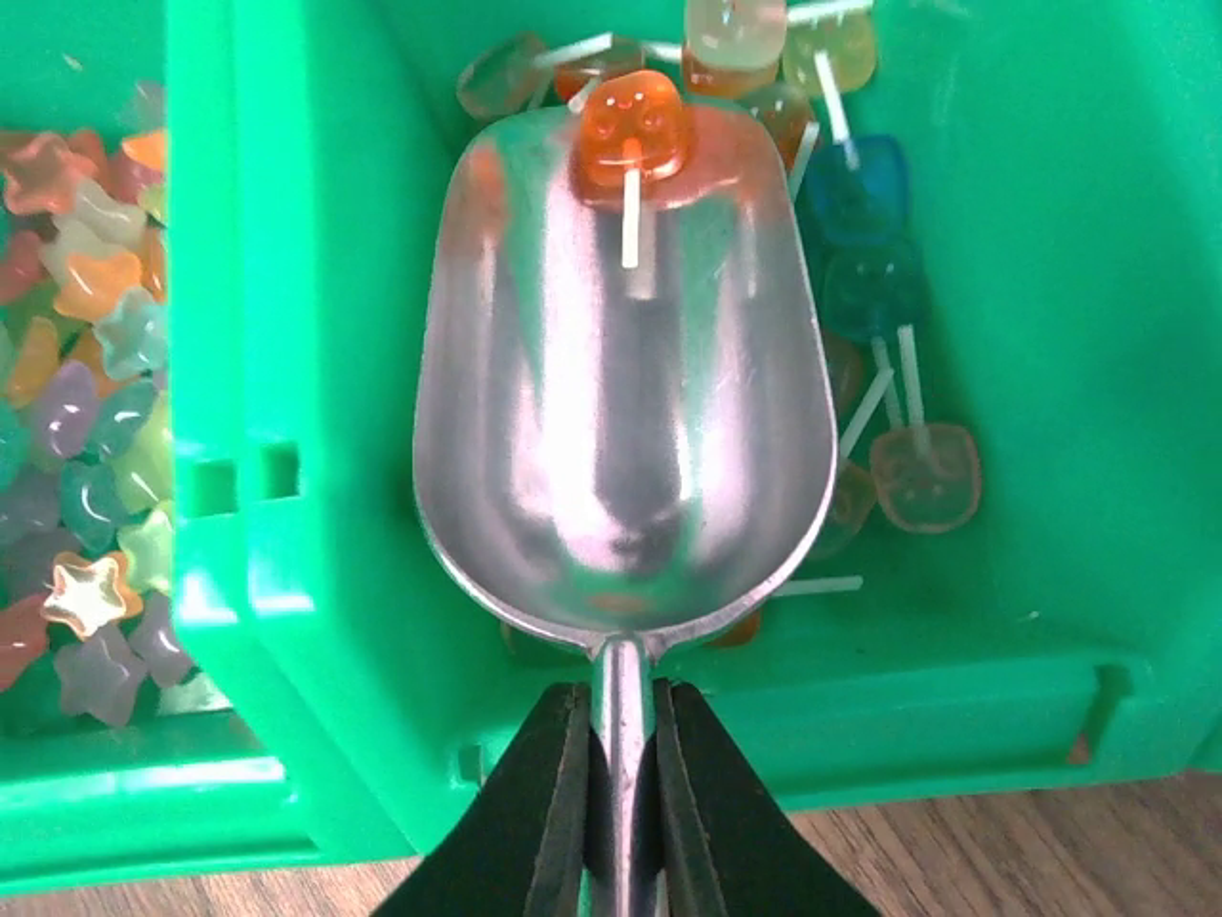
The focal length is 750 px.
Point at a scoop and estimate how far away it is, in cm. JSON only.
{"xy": [625, 428], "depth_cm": 10.8}
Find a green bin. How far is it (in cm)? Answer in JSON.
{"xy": [1033, 648], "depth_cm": 11.2}
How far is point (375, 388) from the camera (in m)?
0.103
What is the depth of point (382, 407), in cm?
10.4
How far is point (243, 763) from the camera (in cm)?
11.7
